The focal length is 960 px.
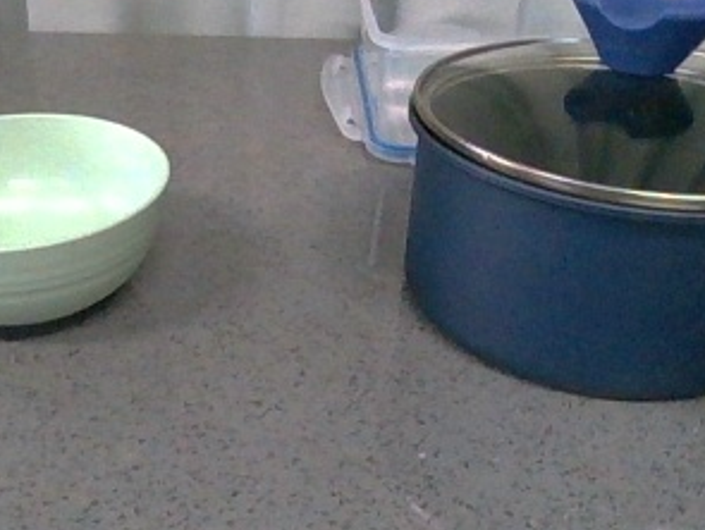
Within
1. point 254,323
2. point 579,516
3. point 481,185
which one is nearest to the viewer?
point 579,516

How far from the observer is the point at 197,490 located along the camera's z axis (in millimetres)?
308

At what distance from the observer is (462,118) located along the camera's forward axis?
369 mm

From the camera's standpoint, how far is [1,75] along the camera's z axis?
2.161 ft

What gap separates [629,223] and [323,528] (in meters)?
0.140

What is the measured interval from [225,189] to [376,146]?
3.79 inches

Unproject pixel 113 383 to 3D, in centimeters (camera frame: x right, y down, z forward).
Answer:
(-9.1, 4.5, 35.4)

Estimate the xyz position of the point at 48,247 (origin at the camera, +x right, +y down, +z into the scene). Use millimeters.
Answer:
(-112, -7, 340)

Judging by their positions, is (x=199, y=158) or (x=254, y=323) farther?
(x=199, y=158)

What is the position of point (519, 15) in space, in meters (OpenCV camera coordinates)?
(0.120, -0.182, 0.717)

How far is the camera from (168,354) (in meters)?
0.372

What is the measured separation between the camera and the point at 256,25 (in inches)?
29.63

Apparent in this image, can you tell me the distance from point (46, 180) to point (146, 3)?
1.126 feet

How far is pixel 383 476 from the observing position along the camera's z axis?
32.2 cm

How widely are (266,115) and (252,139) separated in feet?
0.137

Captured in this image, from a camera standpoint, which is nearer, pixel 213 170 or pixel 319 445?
pixel 319 445

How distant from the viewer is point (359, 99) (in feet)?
1.995

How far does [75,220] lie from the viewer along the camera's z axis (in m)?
0.447

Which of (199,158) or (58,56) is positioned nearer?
(199,158)

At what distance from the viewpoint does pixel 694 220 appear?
1.054 ft

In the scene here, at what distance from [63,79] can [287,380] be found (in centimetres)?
38.2

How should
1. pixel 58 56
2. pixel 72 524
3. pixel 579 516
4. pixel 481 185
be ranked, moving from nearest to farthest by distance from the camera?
pixel 72 524, pixel 579 516, pixel 481 185, pixel 58 56
